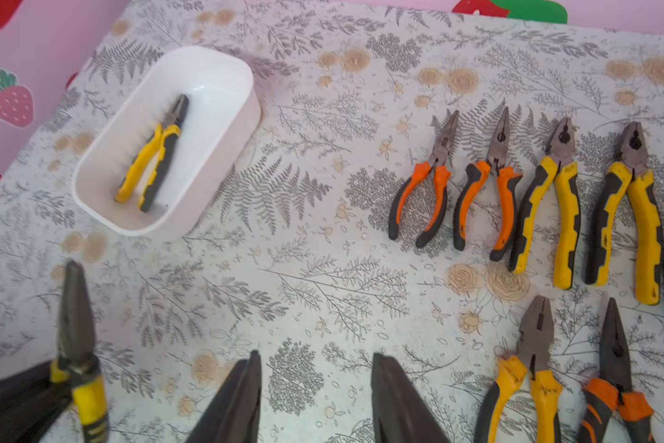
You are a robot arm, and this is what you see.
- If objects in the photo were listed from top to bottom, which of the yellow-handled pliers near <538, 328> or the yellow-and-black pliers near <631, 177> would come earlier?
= the yellow-and-black pliers
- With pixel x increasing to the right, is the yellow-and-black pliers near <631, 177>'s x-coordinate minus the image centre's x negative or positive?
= positive
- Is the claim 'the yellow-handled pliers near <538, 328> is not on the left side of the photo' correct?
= yes
